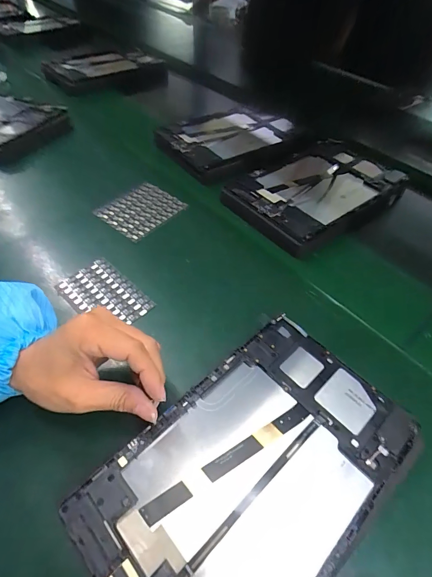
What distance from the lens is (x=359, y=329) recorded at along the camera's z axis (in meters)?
0.336

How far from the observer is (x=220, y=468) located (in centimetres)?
24.5

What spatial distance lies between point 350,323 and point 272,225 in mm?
152

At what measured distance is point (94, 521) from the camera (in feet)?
0.730

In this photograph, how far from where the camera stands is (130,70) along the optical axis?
0.802 metres

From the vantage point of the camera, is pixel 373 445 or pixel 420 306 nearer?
pixel 373 445

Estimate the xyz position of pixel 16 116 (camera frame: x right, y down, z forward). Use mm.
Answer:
(-355, -305, 590)

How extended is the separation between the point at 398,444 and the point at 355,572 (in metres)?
0.091

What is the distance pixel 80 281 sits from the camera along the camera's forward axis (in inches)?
14.57

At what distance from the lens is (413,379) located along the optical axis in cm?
30.5

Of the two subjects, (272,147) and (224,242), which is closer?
(224,242)

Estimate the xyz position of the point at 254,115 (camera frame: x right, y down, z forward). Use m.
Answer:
(0.071, -0.318, 0.613)

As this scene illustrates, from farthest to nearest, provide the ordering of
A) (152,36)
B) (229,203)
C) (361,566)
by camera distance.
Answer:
1. (152,36)
2. (229,203)
3. (361,566)

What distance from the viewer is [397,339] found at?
13.12 inches

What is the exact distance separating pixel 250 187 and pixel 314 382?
0.942 feet

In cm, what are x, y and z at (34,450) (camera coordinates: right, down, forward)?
(-14.5, 12.9, 26.5)

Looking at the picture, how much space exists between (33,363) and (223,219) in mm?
289

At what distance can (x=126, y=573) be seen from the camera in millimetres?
206

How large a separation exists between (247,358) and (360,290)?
0.531 ft

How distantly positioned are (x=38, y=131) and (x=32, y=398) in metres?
0.510

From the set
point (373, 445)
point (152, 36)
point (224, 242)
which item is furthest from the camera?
point (152, 36)

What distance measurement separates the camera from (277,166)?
0.492 meters

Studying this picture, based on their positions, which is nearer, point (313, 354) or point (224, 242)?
point (313, 354)
